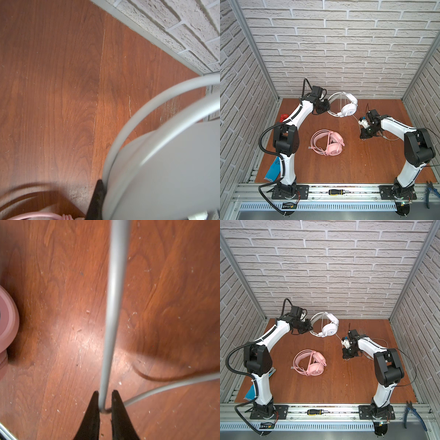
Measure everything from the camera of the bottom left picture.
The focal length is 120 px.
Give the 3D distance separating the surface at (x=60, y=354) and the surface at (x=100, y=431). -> The real-world distance between the surface at (x=60, y=354) and the surface at (x=100, y=431) is approximately 112 mm.
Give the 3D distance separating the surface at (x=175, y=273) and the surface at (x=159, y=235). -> The real-world distance between the surface at (x=175, y=273) and the surface at (x=159, y=235) is approximately 30 mm.
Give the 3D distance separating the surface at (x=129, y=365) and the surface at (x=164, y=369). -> The real-world distance between the surface at (x=129, y=365) and the surface at (x=164, y=369) is approximately 33 mm.
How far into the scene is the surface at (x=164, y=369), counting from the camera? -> The camera depth at the surface at (x=164, y=369) is 119 mm.
